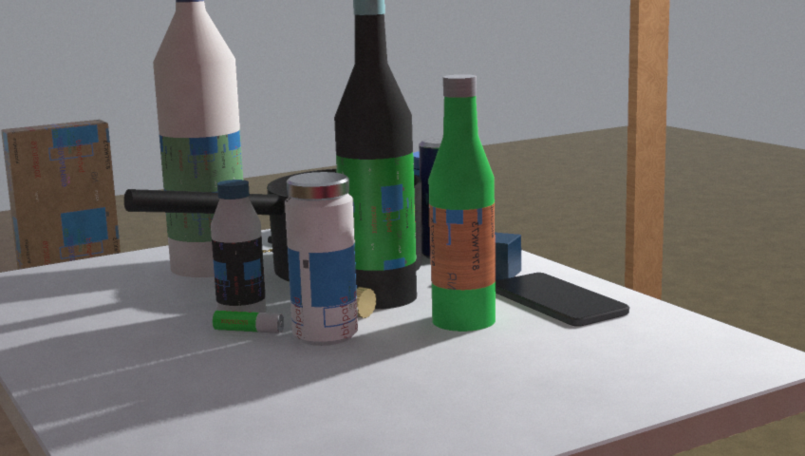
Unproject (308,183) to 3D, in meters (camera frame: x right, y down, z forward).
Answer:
(-0.081, -0.038, 0.964)

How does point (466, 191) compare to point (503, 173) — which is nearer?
point (466, 191)

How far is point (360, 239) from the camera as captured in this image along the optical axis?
1.082 meters

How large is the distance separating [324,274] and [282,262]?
22.9 centimetres

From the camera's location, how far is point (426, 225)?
4.112 ft

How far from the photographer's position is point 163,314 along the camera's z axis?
1.100 m

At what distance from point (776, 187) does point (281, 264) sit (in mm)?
4609

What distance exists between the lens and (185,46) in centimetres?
117.0

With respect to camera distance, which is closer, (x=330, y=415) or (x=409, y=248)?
(x=330, y=415)

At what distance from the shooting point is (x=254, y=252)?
106.8 centimetres

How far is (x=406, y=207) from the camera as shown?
1086mm

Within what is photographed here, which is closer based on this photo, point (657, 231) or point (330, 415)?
point (330, 415)

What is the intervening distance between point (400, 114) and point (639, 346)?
31.1 centimetres

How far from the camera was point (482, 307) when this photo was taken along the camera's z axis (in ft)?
3.364

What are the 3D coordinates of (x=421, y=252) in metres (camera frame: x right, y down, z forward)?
(0.021, 0.027, 1.237)

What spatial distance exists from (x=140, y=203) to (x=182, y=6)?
0.236m

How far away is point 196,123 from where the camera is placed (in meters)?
1.181
